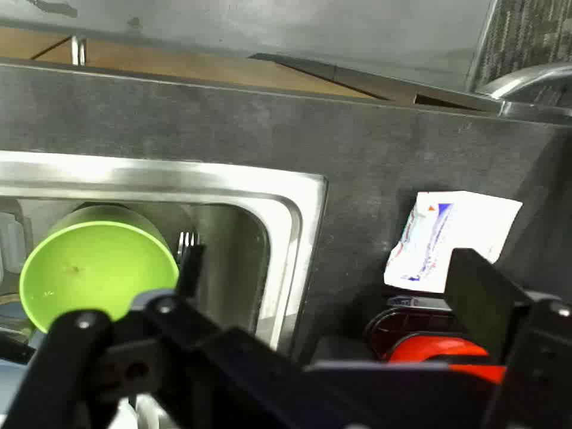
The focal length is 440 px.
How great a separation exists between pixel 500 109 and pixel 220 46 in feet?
2.69

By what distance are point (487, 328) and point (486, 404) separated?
0.207 ft

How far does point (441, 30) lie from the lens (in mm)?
1288

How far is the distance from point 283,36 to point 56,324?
1.16 m

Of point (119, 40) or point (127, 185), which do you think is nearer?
point (127, 185)

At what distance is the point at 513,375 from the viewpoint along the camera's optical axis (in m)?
0.09

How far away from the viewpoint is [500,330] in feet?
0.44

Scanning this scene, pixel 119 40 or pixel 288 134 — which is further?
pixel 119 40

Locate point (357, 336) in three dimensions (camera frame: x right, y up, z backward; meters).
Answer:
(0.072, -0.125, -0.454)

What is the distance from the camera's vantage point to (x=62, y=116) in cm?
28.8

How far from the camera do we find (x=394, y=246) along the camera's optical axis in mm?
431

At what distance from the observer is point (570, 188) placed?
1.538 ft

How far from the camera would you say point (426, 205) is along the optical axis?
39.2cm

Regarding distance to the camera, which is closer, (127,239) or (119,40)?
(127,239)

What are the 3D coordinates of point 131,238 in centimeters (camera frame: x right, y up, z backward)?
(-15.3, -2.4, -42.3)

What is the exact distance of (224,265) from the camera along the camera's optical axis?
18.01 inches

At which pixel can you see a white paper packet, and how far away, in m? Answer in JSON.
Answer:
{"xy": [453, 233], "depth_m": 0.443}
